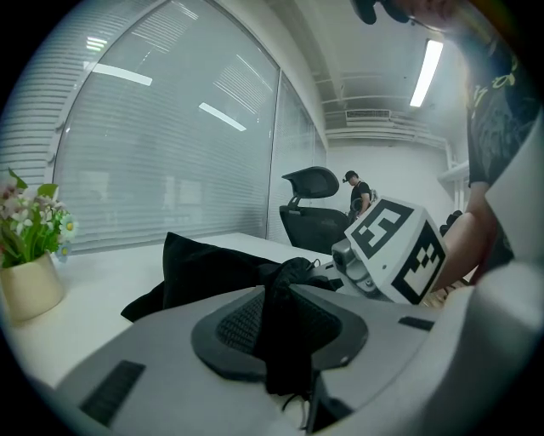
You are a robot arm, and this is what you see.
the spot at pixel column 384, row 146 distance to camera ... 205.7 centimetres
range the spot at pixel column 365, row 267 to the spot at pixel column 369, row 174 ... 309.4 centimetres
the spot at pixel column 246, row 123 z distance from camera ... 66.8 centimetres
the spot at pixel column 365, row 267 camera range ... 9.5 centimetres
depth diff the spot at pixel column 338, row 125 - the spot at pixel column 172, row 136 ... 198.8 centimetres
further back: the spot at pixel column 334, row 289 or the spot at pixel column 369, row 174 ... the spot at pixel column 369, row 174
true distance the spot at pixel column 338, row 125 to the spot at pixel column 334, row 289 ... 344.8 centimetres
